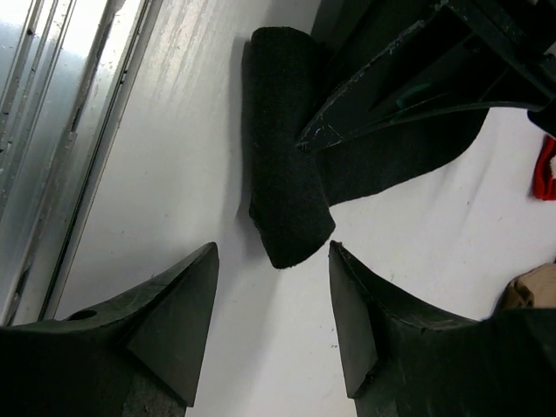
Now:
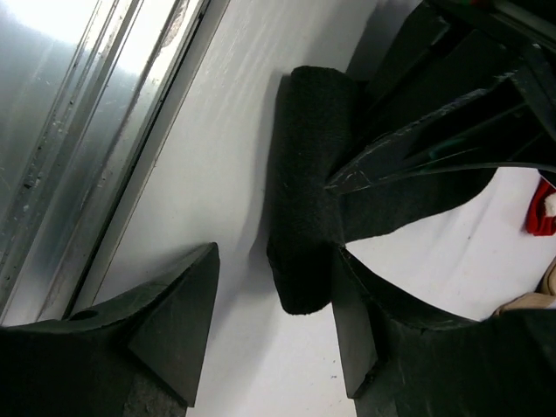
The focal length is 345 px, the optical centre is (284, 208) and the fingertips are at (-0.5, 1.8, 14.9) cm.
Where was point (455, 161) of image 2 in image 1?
[424, 107]
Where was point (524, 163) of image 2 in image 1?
[494, 103]
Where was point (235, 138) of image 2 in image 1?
[203, 105]
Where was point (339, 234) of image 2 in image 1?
[318, 189]
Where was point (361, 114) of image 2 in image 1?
[321, 67]
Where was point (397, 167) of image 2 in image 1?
[366, 119]
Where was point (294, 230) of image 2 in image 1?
[268, 186]
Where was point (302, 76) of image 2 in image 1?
[259, 37]
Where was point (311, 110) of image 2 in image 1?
[270, 68]
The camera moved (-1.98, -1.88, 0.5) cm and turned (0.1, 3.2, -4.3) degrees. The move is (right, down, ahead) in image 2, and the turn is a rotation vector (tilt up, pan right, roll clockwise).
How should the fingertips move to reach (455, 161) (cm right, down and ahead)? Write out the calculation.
Same point in image 1: (424, 107)
Lens distortion: small
Without the rotation = (424, 107) rotated by (-0.1, -3.2, 4.3) degrees = (409, 120)
Disparity in x = 409 - 455 = -46 px
Pixels from centre = 409 - 284 = 125 px
Depth = (focal length * move right - pixels from centre * move ahead) / disparity = (345 * (-1.98) - 125 * 0.5) / (-46) = (-683.1 - 62.5) / (-46) = -745.6 / (-46) = 16.2 cm
Right of the camera = (x - centre x) * depth / focal length = (455 - 284) * 16.2 / 345 = 8.0 cm
Down from the camera = (y - centre y) * depth / focal length = (161 - 208) * 16.2 / 345 = -2.2 cm
Offset = (right, down, depth) - fingertips = (8.0, -2.2, 16.2) - (-0.5, 1.8, 14.9) = (8.5, -4.0, 1.3) cm
Would the fingertips close on that exact spot? no
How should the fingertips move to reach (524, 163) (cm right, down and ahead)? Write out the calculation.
Same point in image 1: (494, 103)
Lens distortion: small
Without the rotation = (494, 103) rotated by (-0.1, -3.2, 4.3) degrees = (475, 122)
Disparity in x = 475 - 524 = -49 px
Pixels from centre = 475 - 284 = 191 px
Depth = (focal length * move right - pixels from centre * move ahead) / disparity = (345 * (-1.98) - 191 * 0.5) / (-49) = (-683.1 - 95.5) / (-49) = -778.6 / (-49) = 15.9 cm
Right of the camera ≈ 11.3 cm
Down from the camera ≈ -2.1 cm
Offset = (right, down, depth) - fingertips = (11.3, -2.1, 15.9) - (-0.5, 1.8, 14.9) = (11.8, -3.9, 1.0) cm
Would the fingertips close on that exact spot? no
